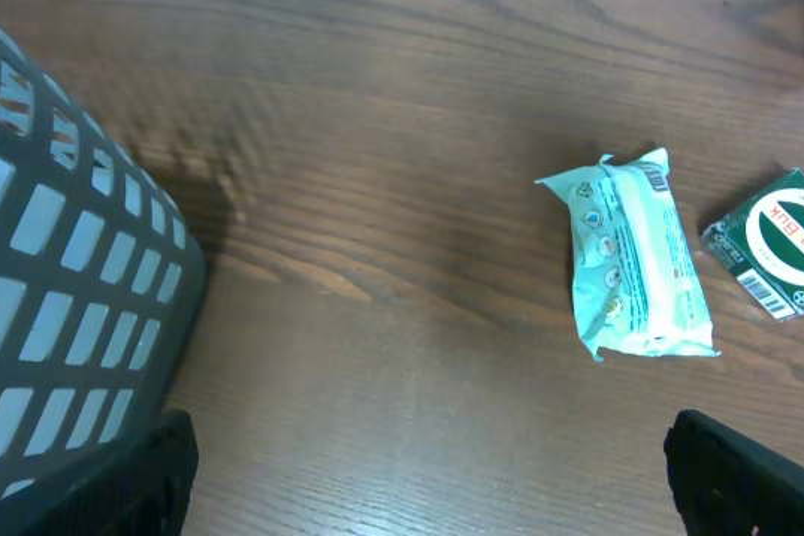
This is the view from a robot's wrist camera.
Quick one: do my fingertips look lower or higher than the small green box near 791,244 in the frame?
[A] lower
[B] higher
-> [A]
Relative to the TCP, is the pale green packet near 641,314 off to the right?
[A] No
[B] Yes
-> [B]
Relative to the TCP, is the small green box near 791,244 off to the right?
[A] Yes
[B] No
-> [A]
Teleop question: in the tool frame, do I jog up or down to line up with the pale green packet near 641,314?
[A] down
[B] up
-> [A]
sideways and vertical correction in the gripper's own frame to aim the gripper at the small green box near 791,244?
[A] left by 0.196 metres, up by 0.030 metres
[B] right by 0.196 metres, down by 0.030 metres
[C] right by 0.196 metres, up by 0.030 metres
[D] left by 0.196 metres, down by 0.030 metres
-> [B]
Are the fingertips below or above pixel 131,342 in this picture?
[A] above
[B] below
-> [B]
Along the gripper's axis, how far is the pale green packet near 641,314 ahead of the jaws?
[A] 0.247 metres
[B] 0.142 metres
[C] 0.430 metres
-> [B]
